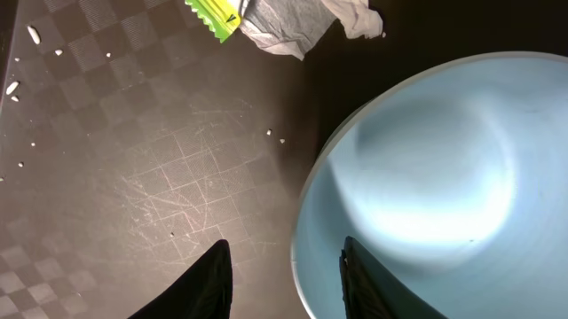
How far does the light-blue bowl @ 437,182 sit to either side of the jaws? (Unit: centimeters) right: 7.6 centimeters
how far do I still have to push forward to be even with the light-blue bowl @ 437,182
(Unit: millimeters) about 51 millimeters
